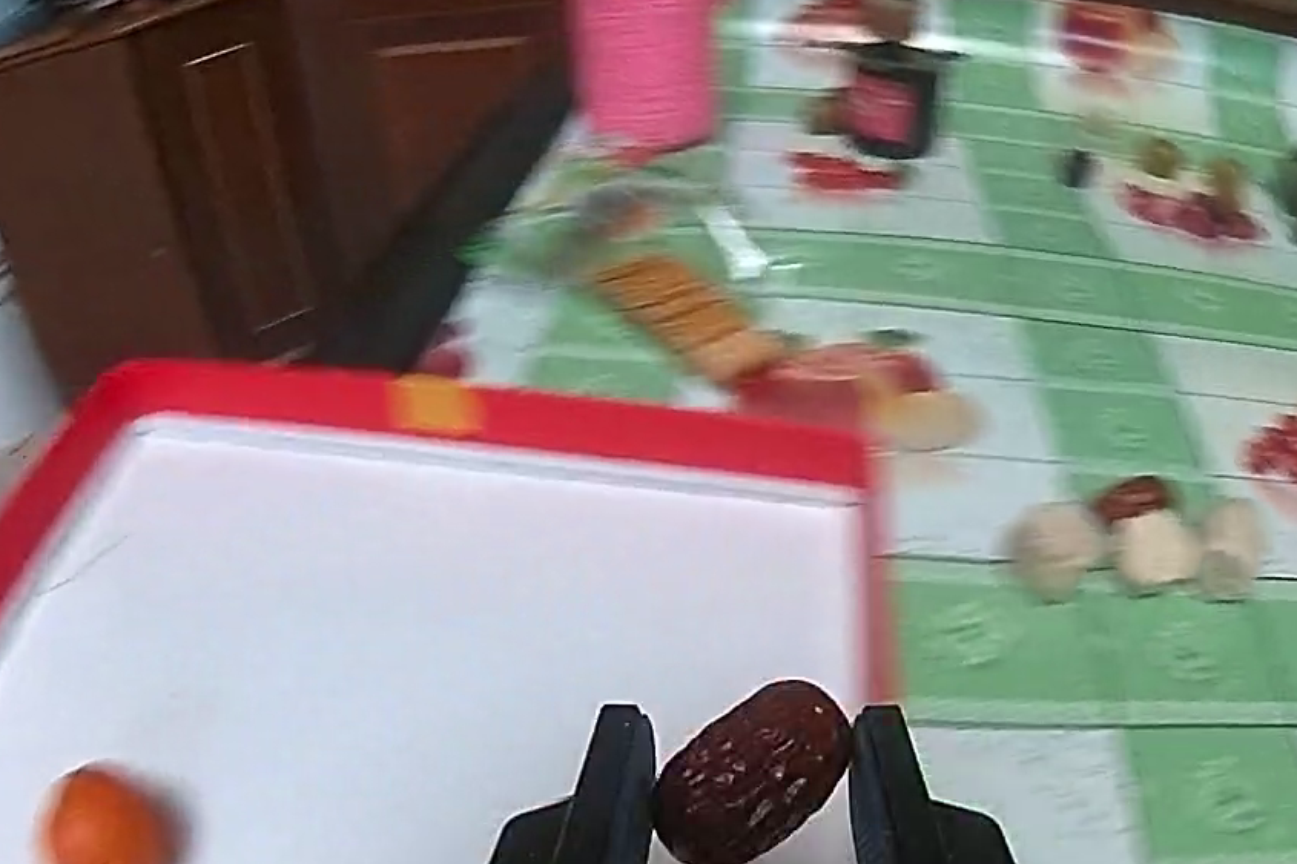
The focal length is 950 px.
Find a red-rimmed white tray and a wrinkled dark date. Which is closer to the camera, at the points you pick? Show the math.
Red-rimmed white tray: pixel (355, 616), depth ≈ 24.4 cm
Wrinkled dark date: pixel (763, 768), depth ≈ 12.1 cm
Comparison: 12.1 < 24.4
Closer: wrinkled dark date
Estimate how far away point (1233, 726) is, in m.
0.238
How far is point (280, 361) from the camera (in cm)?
146.6
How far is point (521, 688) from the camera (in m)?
0.234
